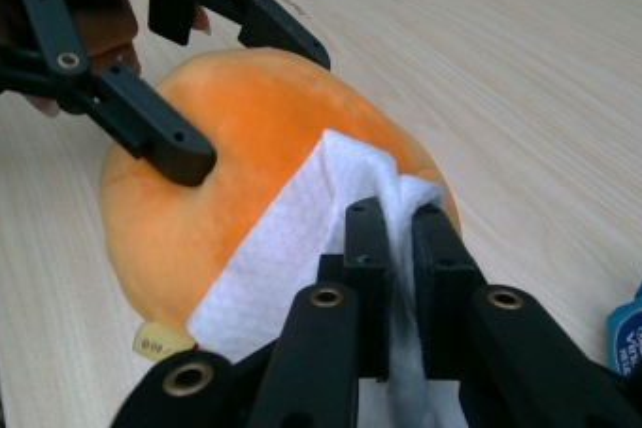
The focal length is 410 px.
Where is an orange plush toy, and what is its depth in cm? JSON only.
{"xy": [257, 97], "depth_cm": 12.9}
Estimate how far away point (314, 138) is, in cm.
10.9
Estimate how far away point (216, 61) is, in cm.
13.3
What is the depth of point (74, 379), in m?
0.17
